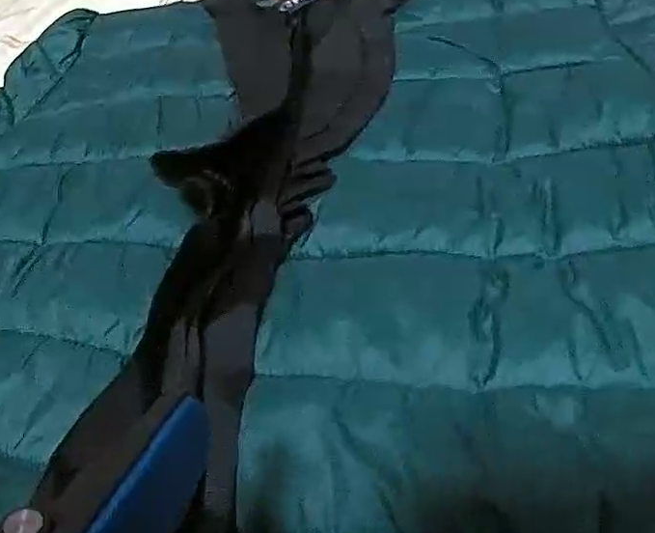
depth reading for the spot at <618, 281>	16.0 centimetres
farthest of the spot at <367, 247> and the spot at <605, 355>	The spot at <367, 247>
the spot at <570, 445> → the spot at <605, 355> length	2.9 centimetres
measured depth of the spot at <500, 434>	14.1 centimetres
